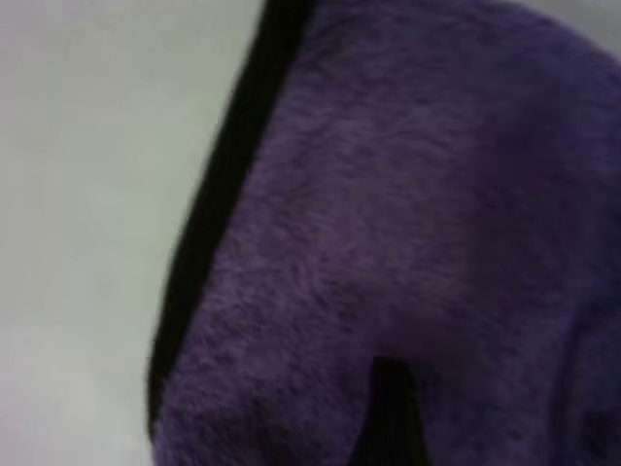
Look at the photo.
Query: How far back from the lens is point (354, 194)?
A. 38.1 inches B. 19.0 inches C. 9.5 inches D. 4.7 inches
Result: D
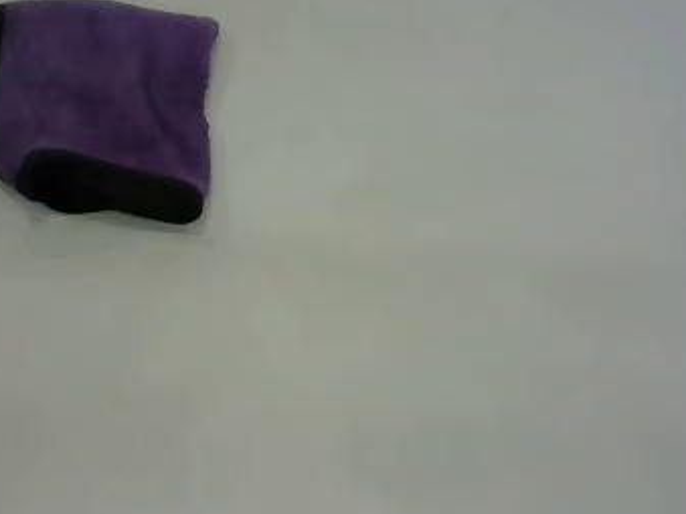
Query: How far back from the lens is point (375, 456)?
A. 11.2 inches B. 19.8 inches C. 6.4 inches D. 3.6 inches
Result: B
